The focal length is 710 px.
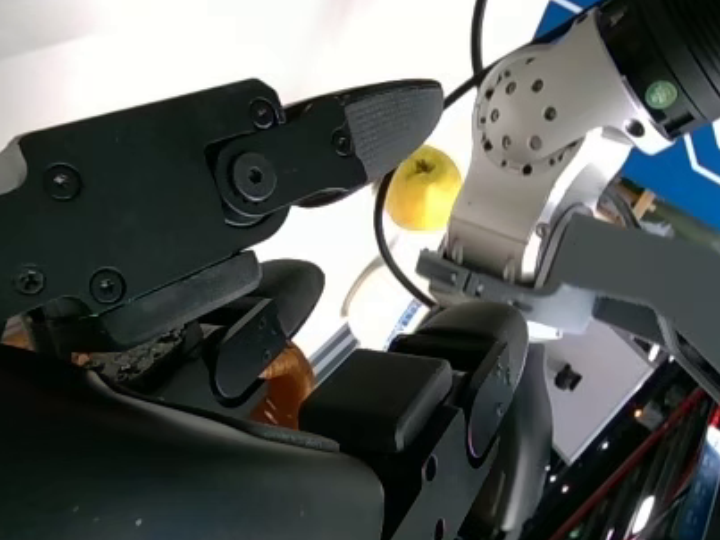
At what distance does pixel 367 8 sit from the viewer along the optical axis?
1.220 feet

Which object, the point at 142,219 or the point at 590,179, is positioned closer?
the point at 142,219

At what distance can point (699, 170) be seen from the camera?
1228mm

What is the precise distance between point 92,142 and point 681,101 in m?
0.245

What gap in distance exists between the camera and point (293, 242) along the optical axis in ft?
1.493

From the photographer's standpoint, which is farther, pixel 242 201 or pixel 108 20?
pixel 108 20

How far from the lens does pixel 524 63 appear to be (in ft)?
0.960

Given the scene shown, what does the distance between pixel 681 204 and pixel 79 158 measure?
4.494ft

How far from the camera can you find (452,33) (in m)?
0.492

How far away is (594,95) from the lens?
0.904 ft

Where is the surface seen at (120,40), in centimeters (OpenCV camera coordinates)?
(-8.1, -7.8, 24.1)

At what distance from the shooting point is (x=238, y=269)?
0.091m

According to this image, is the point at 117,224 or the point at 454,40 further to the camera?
the point at 454,40

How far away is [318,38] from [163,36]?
10.8 centimetres

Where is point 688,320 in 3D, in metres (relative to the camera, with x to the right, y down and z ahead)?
(0.124, 0.019, 0.260)

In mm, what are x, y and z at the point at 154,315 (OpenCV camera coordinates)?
(-24, 5, 85)

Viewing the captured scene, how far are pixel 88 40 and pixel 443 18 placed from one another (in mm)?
291

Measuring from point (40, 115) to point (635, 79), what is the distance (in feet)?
0.698

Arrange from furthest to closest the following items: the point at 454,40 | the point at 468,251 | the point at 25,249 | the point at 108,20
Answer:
the point at 454,40, the point at 468,251, the point at 108,20, the point at 25,249

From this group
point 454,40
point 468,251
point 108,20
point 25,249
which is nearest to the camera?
point 25,249

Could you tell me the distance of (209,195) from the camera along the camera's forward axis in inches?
3.36

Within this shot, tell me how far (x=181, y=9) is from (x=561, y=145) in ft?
0.514

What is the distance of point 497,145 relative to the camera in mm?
305
